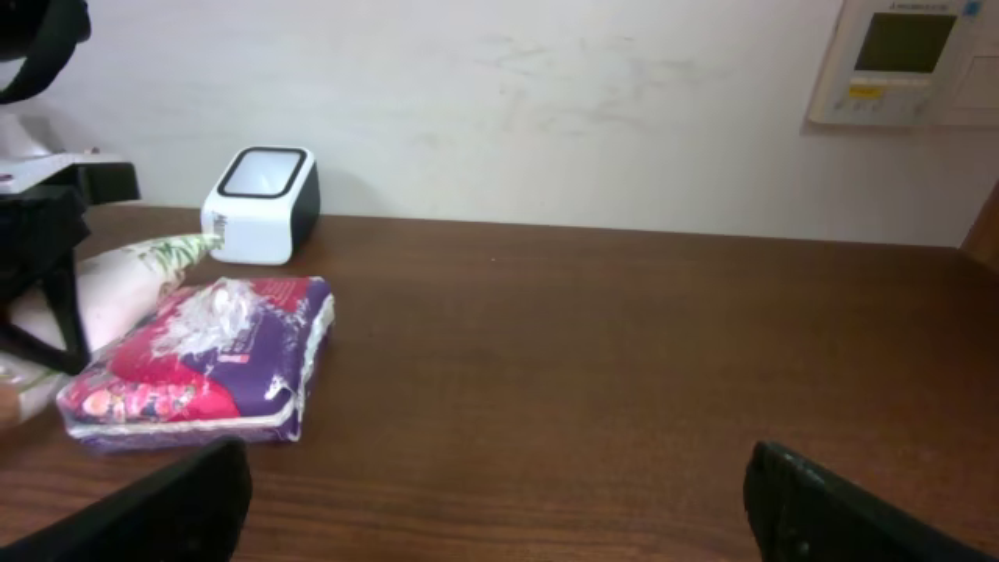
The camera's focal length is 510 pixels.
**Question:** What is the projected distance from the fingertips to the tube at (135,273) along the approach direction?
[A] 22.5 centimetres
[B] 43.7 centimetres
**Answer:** [A]

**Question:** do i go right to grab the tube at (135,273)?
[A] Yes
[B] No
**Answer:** [B]

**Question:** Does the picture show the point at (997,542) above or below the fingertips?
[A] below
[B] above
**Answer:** [A]

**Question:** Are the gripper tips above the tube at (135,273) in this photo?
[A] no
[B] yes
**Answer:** [A]

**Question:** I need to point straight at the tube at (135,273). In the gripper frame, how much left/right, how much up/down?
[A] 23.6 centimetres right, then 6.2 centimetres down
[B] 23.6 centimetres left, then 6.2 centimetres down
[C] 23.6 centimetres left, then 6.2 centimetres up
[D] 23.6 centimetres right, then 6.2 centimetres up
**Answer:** [B]

